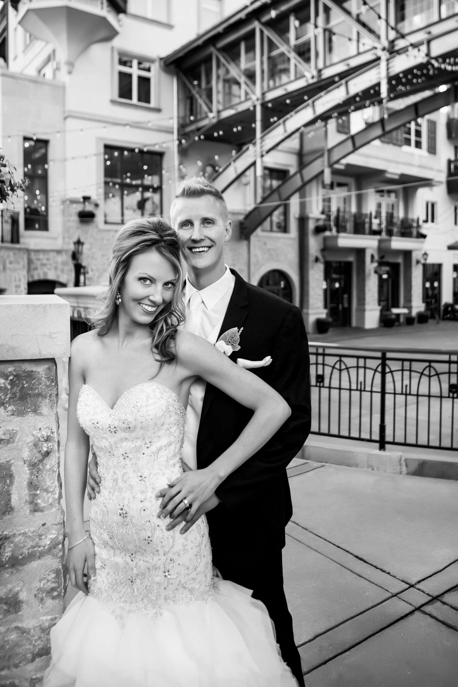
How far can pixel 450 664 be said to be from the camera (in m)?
2.52

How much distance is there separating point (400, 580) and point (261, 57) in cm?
1960

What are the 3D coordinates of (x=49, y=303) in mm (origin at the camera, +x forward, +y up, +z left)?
(2018, 151, 674)

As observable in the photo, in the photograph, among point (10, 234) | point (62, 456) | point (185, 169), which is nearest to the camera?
point (62, 456)

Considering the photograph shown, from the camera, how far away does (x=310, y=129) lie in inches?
848

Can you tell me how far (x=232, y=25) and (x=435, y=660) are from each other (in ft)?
61.7

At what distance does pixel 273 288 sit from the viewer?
21703mm

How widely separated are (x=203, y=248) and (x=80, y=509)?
1063mm

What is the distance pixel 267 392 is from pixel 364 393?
8.50 meters

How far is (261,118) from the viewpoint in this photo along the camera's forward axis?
17453 millimetres

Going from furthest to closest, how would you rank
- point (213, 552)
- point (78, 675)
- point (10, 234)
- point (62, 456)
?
point (10, 234) > point (62, 456) > point (213, 552) > point (78, 675)

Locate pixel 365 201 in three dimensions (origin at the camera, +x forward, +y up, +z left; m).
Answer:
(24.44, 6.44, -6.19)

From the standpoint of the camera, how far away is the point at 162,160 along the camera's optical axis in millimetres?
19609

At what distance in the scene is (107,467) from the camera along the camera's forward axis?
179cm

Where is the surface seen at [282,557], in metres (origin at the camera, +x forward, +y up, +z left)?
(3.55, -1.41, -0.35)

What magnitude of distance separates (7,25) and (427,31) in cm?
1635

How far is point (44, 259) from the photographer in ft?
55.0

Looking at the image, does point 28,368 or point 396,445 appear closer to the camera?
point 28,368

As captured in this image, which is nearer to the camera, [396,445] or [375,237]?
[396,445]

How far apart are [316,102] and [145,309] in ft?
50.3

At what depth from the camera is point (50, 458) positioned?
83.1 inches

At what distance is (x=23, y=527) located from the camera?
2.08 metres
